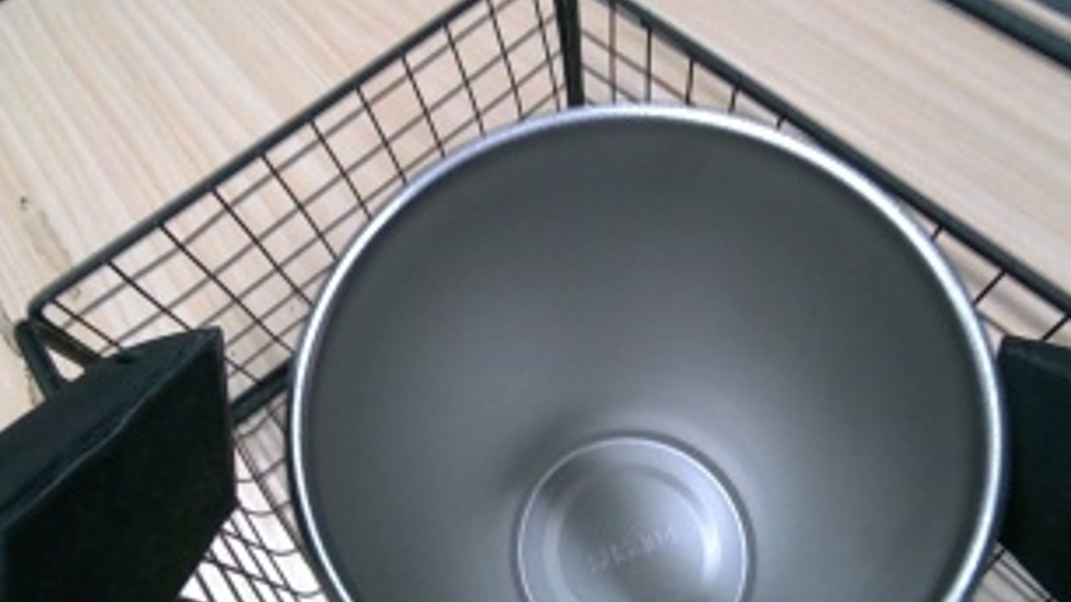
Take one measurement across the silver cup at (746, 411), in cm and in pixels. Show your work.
Actual size ≈ 7.7 cm
Edge pixels: (292, 411), (999, 411)
Size in pixels = 999 - 292 = 707 px
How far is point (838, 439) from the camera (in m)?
0.096
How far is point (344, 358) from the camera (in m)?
0.094
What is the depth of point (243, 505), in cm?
21.0
